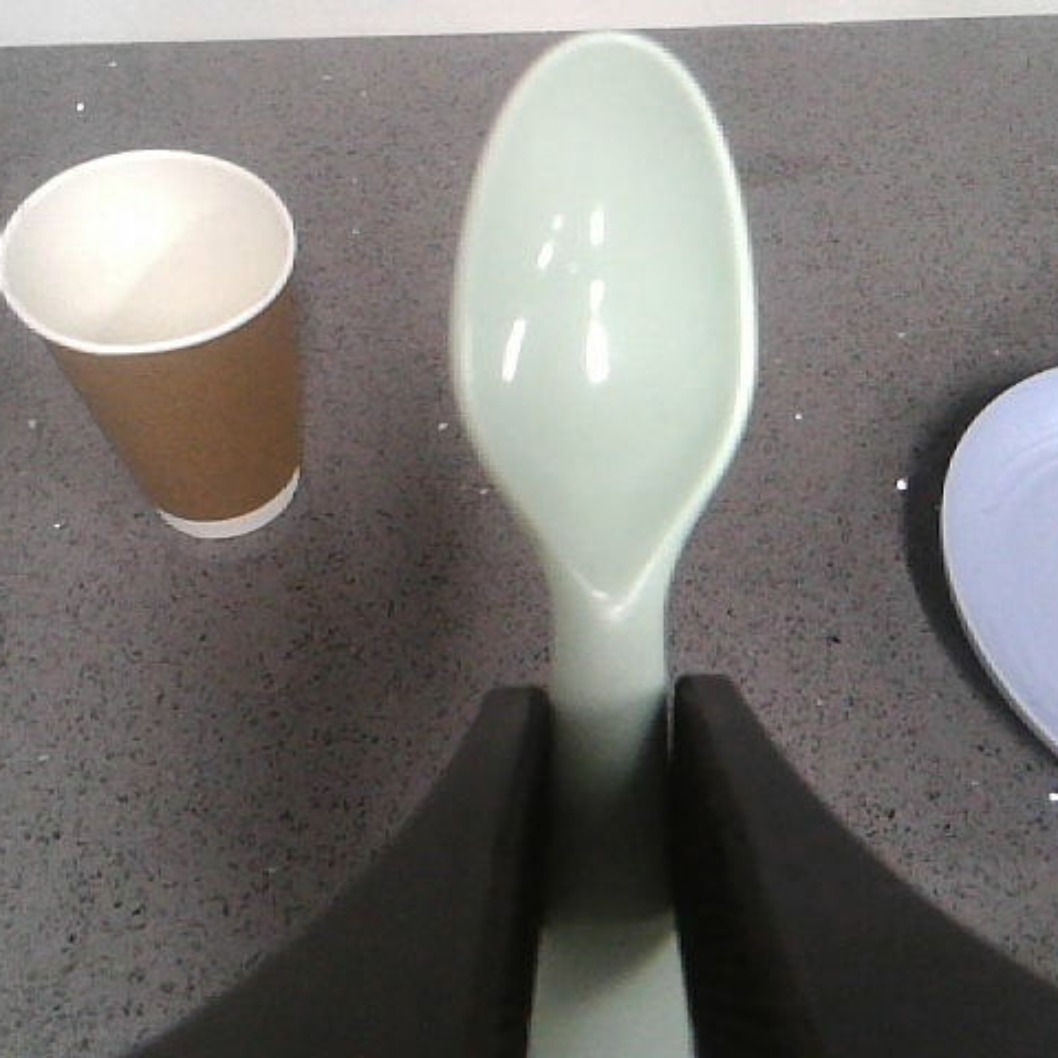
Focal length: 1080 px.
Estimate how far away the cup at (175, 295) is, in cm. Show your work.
Physical size ≈ 12.9 cm
Edge pixels: (81, 165), (298, 465)
Size in pixels = √((298 - 81)² + (465 - 165)²) = 370 px
Distance from the camera = focal length × physical size / size in pixels = 1080 × 12.9 / 370 = 37.7 cm
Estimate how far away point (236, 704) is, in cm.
39.6
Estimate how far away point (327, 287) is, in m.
0.51
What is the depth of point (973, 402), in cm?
51.3
